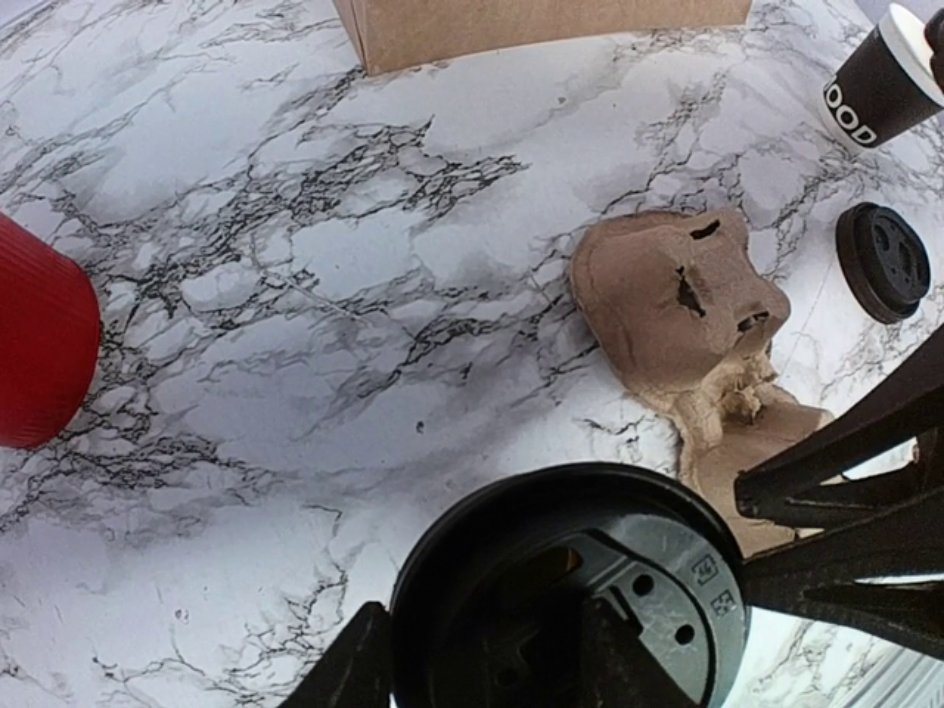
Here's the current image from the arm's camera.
1. Would someone who claims the cup lies right of the image centre be mistaken?
no
2. Which gripper side, right or left, should face the cup for a sideways push, as the camera sees it?
right
3. If someone said the camera shows the black lid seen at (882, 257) on the gripper's left, would you disagree or agree?
disagree
4. If a perception system reported the black lid's side relative to the gripper in the camera view without error, which side would it report, right or left?
right
